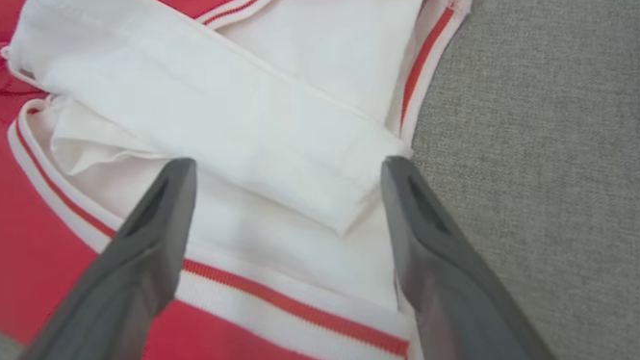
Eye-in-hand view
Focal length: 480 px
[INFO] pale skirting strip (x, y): no pale skirting strip in view
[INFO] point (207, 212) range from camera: 14.2 cm
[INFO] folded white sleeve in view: yes
